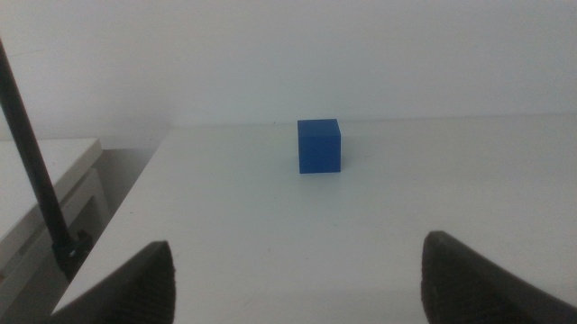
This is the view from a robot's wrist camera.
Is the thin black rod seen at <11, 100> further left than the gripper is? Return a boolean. True
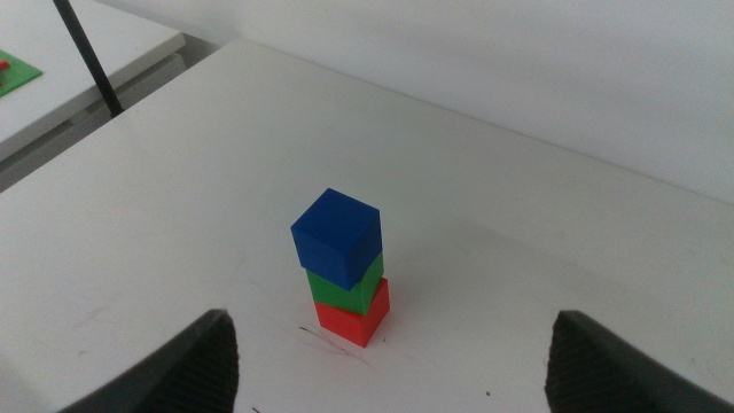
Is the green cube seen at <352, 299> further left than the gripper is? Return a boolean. True
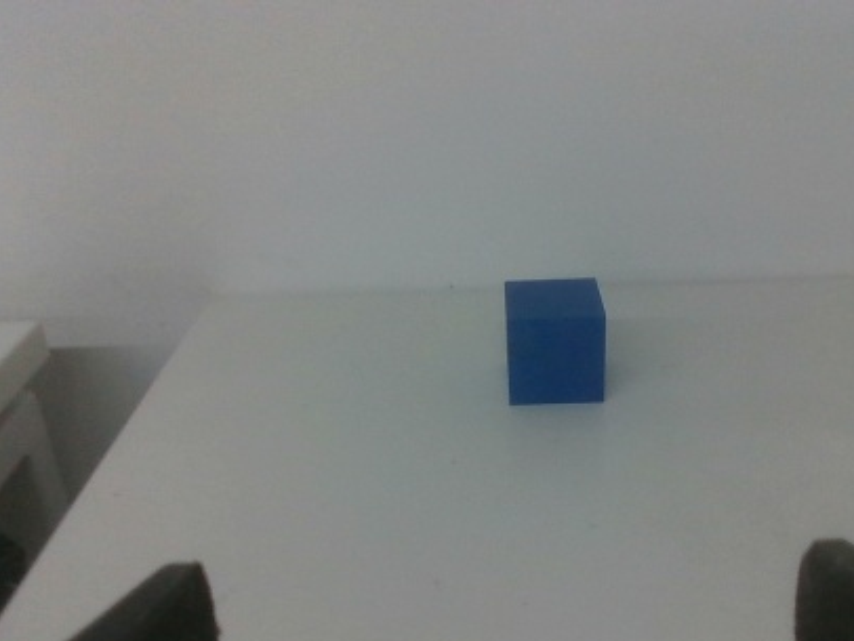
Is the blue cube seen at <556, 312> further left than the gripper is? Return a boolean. False
